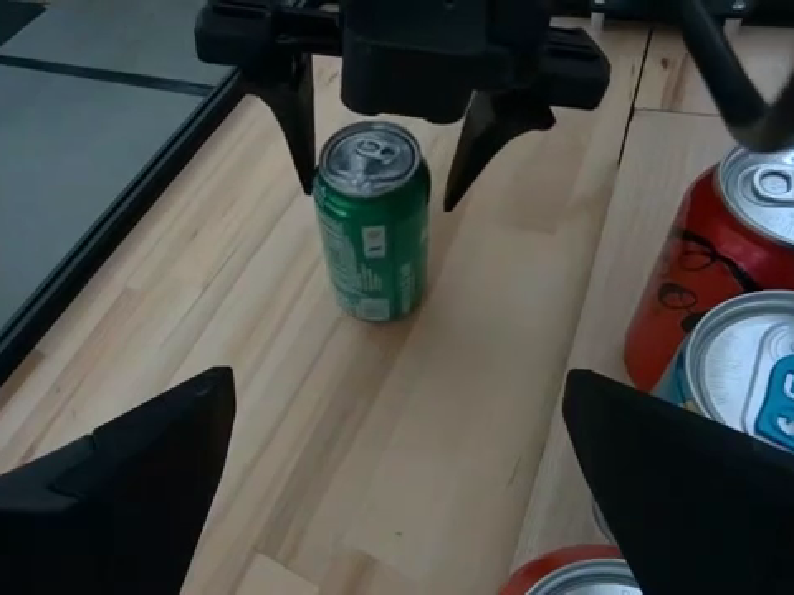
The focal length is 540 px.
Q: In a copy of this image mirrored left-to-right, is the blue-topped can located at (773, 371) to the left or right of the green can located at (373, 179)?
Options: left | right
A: left
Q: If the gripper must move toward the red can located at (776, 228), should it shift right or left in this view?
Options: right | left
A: right
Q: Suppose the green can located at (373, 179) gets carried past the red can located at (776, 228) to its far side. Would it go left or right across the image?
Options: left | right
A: right
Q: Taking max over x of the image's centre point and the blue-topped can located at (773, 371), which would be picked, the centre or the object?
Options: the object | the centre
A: the object
